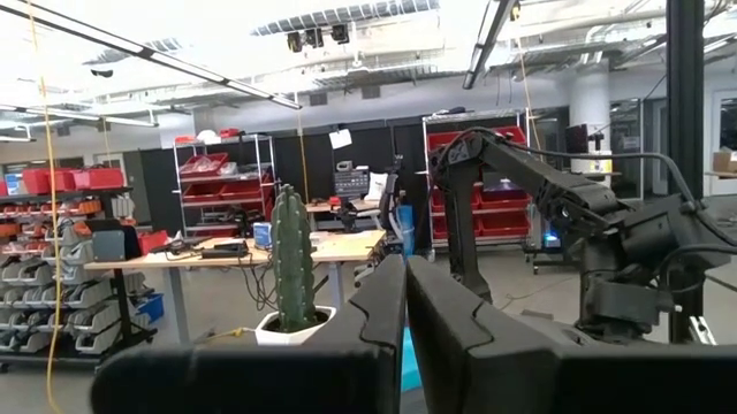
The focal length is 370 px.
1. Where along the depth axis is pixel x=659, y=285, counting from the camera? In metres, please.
0.370
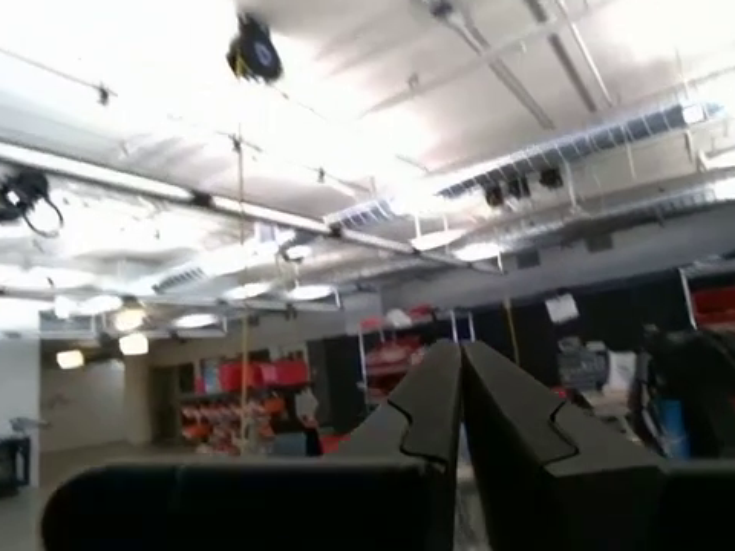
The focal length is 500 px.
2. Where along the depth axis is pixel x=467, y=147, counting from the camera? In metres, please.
3.867
